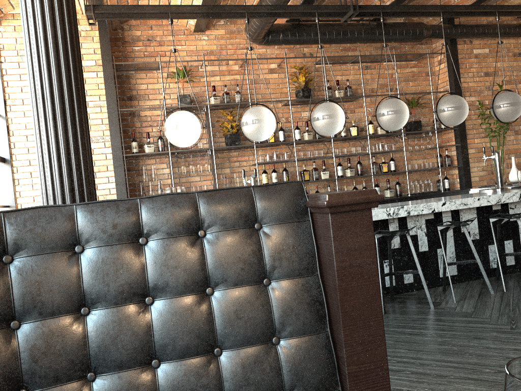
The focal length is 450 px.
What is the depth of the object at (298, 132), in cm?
639.5
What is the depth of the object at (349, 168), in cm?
656.1
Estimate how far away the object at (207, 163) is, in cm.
596.3
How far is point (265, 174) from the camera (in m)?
6.216
